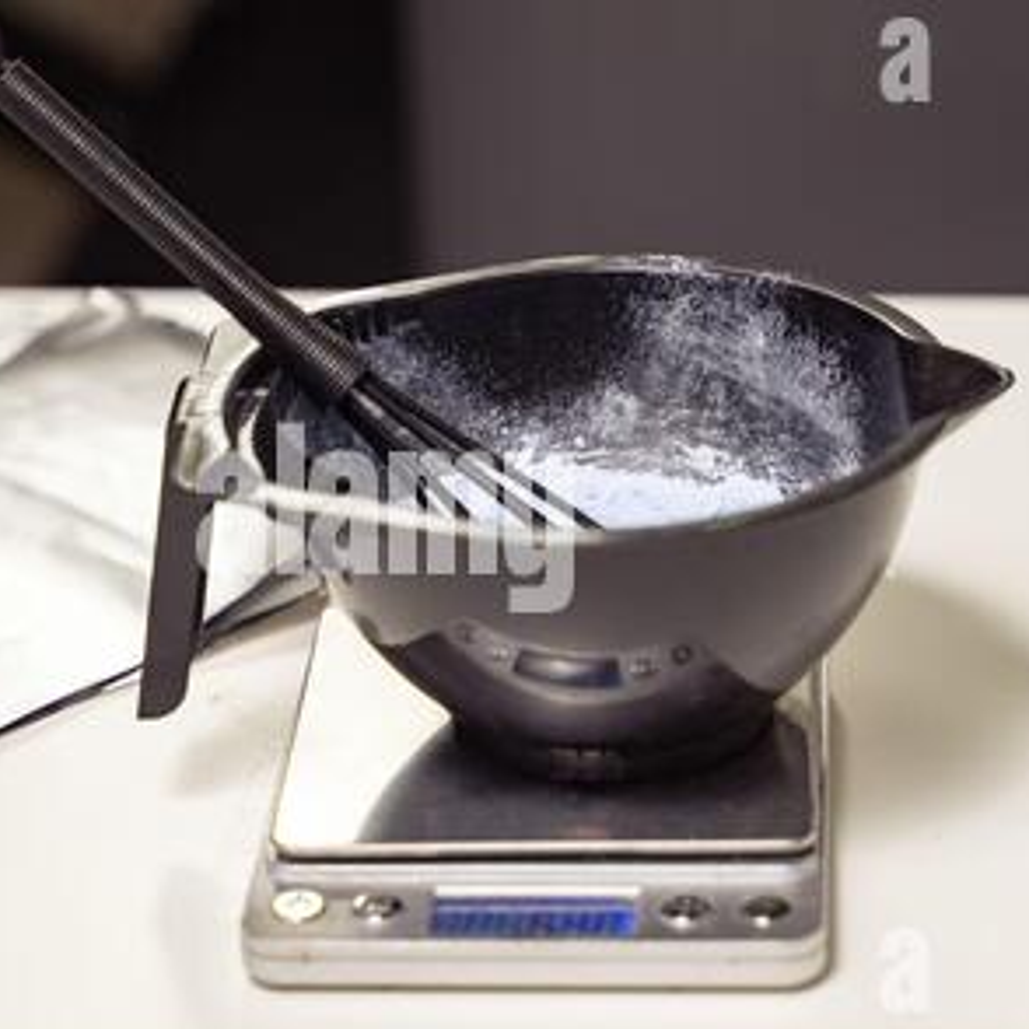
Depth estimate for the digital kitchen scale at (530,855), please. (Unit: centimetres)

68.7

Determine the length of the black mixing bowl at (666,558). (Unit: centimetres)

16.8

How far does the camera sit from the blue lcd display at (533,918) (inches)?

26.7

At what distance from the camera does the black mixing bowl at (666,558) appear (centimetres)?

65.5

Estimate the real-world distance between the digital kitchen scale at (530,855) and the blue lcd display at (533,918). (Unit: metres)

0.014

